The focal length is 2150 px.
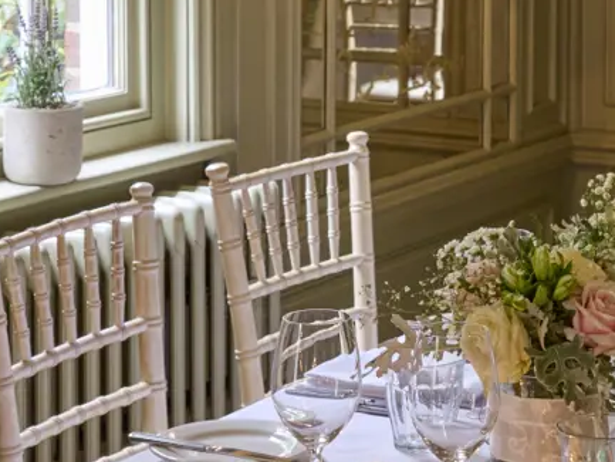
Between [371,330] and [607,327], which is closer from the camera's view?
[607,327]

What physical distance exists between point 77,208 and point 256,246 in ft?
1.93

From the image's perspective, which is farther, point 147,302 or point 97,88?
point 97,88

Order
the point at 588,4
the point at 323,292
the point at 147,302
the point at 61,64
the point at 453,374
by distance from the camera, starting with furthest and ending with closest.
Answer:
1. the point at 588,4
2. the point at 323,292
3. the point at 61,64
4. the point at 147,302
5. the point at 453,374

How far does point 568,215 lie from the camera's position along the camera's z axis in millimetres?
5450

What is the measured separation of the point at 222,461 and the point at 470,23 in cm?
275

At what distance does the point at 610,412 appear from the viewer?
2.33 metres

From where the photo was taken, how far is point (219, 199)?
3243mm

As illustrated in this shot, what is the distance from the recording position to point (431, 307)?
2.41 m

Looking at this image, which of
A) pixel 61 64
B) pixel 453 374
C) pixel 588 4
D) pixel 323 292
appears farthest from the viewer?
pixel 588 4

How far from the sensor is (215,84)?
165 inches

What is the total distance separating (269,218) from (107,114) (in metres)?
0.77

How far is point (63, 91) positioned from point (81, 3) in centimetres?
31

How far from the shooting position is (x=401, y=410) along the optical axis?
242cm

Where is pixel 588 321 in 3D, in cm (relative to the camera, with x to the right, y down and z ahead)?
(30, 10, 231)

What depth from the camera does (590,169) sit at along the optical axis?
5523 mm

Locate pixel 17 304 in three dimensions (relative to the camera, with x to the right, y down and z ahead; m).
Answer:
(-0.37, 0.10, 2.83)

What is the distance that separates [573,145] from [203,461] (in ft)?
10.4

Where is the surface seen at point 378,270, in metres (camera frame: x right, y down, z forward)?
(0.15, 0.09, 4.67)

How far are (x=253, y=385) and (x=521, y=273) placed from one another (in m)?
0.97

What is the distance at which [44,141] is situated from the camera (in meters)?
3.78

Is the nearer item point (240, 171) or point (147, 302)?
point (147, 302)

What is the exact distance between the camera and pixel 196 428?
8.71ft
